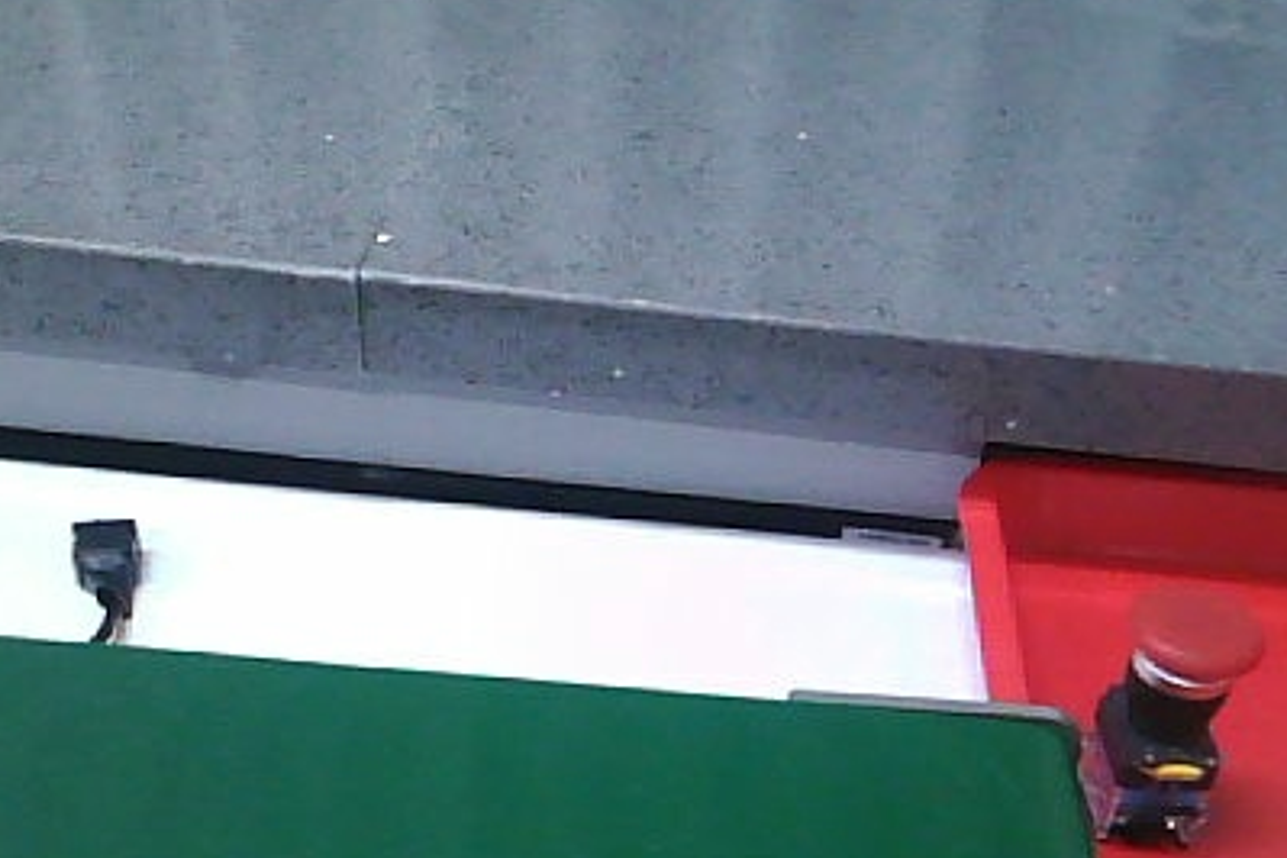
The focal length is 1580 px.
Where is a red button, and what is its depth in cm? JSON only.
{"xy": [1198, 633], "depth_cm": 44.7}
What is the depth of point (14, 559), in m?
0.561
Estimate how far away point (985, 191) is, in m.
0.634
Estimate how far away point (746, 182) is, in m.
0.622
